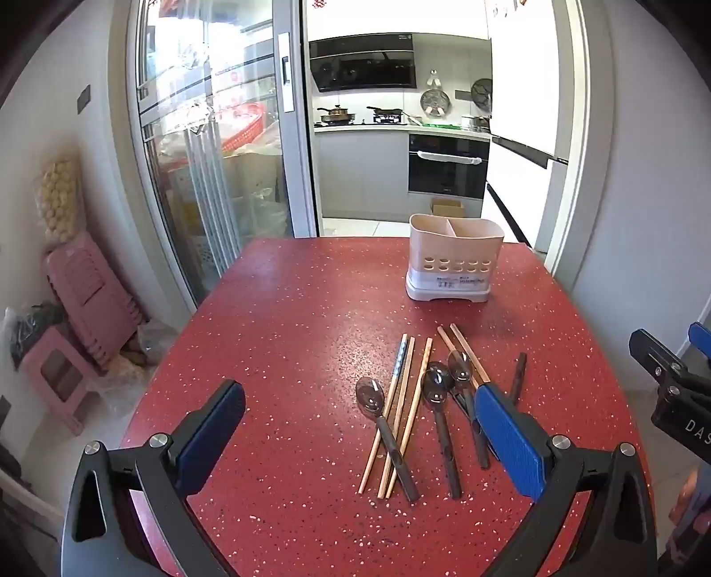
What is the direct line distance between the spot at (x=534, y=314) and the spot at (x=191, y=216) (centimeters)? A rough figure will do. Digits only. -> 107
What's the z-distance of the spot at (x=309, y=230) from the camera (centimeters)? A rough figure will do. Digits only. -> 72
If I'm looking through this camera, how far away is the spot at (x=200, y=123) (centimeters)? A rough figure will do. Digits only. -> 58
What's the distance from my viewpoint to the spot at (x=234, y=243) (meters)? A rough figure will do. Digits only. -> 0.85
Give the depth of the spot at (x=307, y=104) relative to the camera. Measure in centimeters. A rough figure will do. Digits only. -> 52
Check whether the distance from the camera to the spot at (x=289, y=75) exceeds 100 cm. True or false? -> False.
